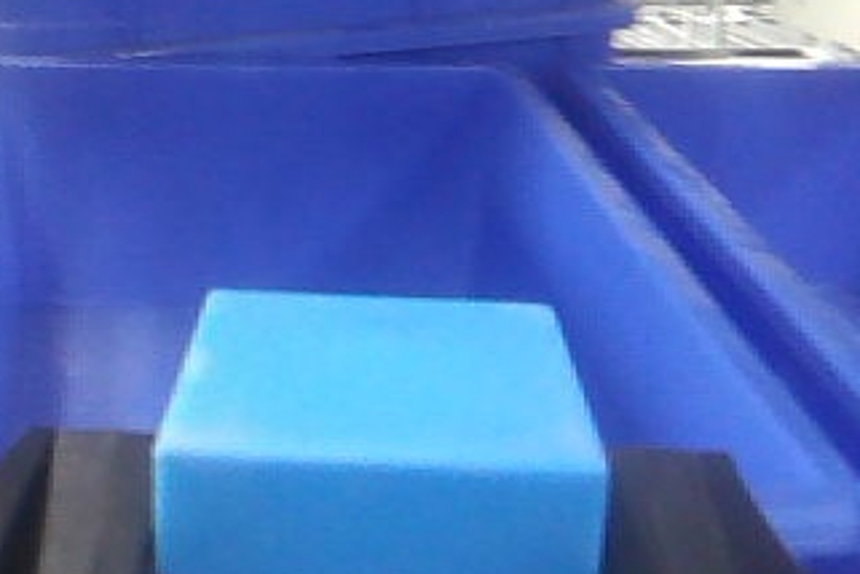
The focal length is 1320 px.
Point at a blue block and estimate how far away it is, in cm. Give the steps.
Pixel: (381, 468)
Edges: (160, 553), (596, 572)
Apparent size = √((596 − 160)² + (572 − 553)²) = 436 px
True size ≈ 3.5 cm
Distance from the camera = focal length × true size ÷ apparent size = 1320 × 3.5 ÷ 436 = 10.6 cm
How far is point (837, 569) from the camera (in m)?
0.526
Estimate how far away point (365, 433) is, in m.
0.105
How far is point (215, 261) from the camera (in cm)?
86.7
